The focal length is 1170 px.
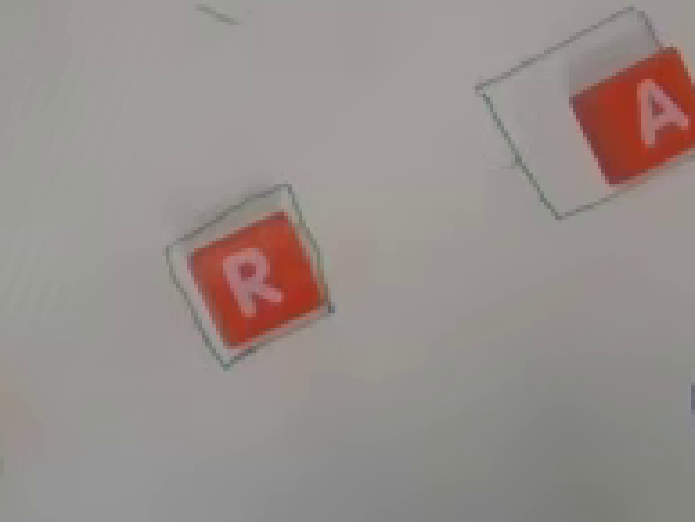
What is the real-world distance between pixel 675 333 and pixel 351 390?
10.3cm

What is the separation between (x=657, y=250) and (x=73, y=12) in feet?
0.620

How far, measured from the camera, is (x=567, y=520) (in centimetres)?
36.3

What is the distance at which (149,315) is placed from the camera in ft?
1.101

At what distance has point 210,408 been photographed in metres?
0.338

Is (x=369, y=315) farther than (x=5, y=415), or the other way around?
(x=369, y=315)

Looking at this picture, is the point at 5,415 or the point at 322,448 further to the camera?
the point at 322,448

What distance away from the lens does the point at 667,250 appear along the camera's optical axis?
1.237 ft

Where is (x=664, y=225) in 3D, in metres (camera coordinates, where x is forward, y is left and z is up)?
(0.377, -0.094, 0.009)

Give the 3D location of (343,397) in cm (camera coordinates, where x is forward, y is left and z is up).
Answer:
(34.8, 0.2, -4.1)

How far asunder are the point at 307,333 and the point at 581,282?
8.6 cm

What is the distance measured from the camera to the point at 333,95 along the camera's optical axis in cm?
35.3

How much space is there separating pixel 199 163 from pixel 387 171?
5.6cm

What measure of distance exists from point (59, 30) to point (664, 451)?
22.2 cm

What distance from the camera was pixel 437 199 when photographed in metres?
0.359

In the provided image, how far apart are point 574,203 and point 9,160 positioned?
0.555ft

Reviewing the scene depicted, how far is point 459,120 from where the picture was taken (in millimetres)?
363

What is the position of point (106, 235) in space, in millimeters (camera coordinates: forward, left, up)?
(334, 70, 7)

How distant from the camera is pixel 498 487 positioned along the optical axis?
35.8cm

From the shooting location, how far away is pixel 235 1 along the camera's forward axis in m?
0.348
